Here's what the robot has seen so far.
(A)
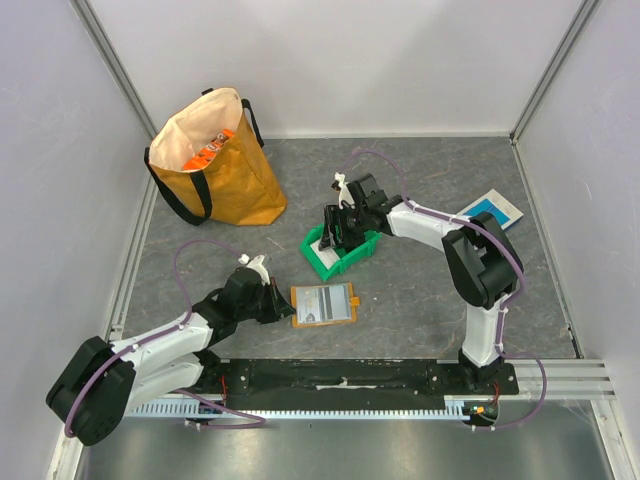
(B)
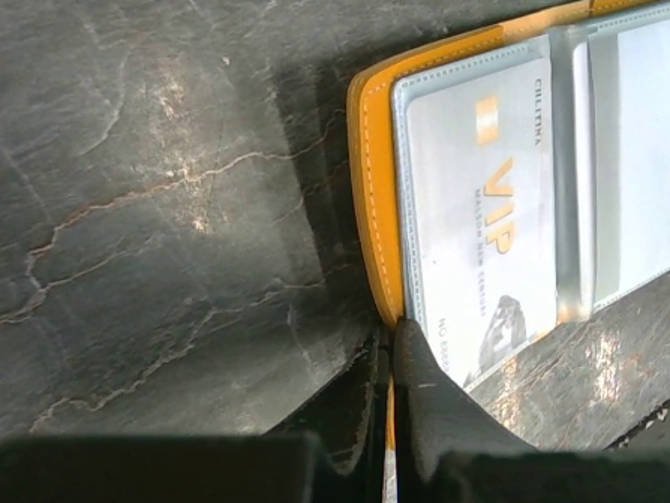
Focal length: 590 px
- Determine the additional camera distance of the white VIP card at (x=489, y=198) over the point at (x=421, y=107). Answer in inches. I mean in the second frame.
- approx. 0.8 inches
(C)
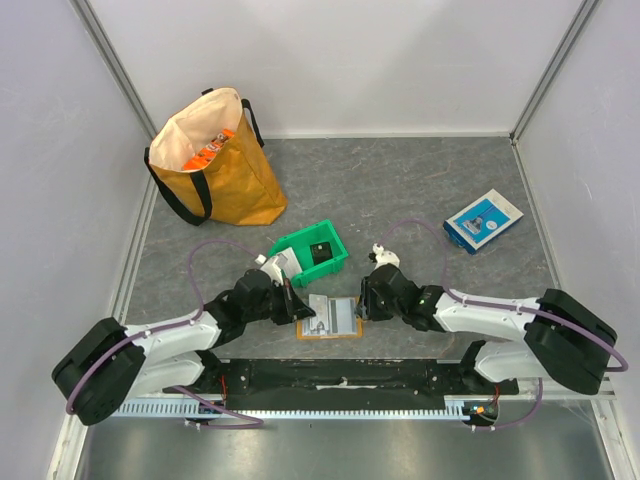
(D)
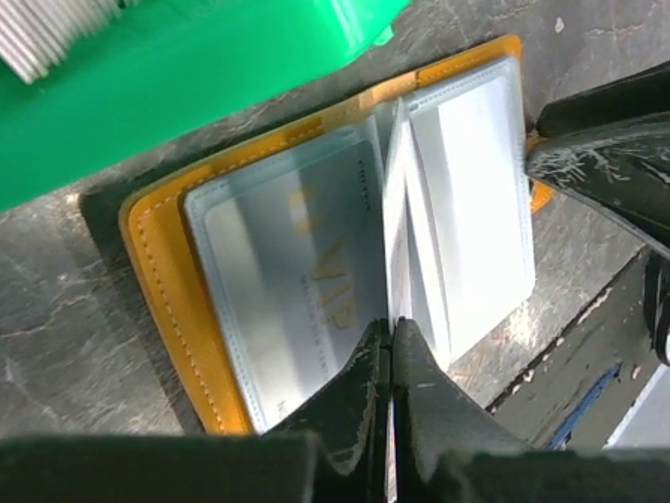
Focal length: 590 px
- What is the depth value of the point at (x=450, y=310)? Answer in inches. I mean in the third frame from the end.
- approx. 6.1 inches
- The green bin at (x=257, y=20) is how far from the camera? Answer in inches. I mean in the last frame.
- approx. 2.3 inches
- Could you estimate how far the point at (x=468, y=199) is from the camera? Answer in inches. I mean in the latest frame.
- approx. 7.6 inches
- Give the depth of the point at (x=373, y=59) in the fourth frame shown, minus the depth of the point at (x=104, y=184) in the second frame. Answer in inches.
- 2.2 inches
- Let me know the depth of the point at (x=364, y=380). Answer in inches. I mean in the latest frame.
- approx. 4.0 inches
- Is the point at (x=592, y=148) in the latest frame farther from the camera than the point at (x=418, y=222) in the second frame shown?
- yes
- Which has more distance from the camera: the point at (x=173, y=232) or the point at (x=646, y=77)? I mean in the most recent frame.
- the point at (x=646, y=77)
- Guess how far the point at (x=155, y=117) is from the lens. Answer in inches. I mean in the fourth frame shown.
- approx. 2.6 inches
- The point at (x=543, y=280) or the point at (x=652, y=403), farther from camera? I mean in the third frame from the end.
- the point at (x=652, y=403)
